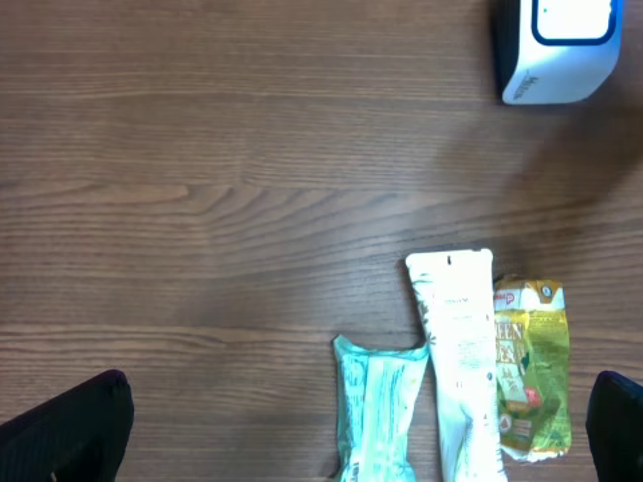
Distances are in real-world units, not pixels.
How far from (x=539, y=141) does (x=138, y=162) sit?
370 millimetres

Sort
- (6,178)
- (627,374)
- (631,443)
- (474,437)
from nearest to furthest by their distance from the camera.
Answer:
(631,443)
(474,437)
(627,374)
(6,178)

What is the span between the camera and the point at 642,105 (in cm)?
40.3

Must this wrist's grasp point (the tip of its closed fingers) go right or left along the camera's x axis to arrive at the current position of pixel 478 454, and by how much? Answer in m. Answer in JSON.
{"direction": "right", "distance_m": 0.109}

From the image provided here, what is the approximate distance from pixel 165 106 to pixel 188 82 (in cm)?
3.1

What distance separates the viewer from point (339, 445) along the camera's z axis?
348 mm

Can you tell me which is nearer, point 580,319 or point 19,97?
point 580,319

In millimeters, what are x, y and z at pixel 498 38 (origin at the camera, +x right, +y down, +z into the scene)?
(173, -197, 409)

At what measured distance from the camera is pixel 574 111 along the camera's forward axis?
0.40 metres

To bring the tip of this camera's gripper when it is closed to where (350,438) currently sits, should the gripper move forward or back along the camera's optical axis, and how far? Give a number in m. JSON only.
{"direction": "forward", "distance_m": 0.236}

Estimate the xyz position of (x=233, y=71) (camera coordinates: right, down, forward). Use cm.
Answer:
(-8.1, -15.8, 41.2)

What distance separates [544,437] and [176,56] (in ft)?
1.46

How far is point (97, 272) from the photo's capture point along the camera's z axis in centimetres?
38.4

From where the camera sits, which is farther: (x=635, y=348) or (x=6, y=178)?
(x=6, y=178)

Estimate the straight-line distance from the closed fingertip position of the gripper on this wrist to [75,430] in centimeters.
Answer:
5.2

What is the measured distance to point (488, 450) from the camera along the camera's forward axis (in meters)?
0.31

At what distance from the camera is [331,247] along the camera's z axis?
1.260ft

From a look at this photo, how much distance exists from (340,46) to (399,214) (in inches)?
6.83

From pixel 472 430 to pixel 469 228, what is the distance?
17.0cm

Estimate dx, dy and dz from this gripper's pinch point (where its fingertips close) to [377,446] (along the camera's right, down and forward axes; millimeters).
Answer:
(37, 123, 234)

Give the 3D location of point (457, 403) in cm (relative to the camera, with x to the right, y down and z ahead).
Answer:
(10.4, 12.4, 32.2)

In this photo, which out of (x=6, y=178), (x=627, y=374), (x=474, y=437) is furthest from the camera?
(x=6, y=178)

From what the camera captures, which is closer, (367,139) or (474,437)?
(474,437)

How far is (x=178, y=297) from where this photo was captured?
37.9cm

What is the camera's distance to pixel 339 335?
0.37m

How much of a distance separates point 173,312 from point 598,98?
17.50 inches

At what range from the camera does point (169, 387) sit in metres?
0.37
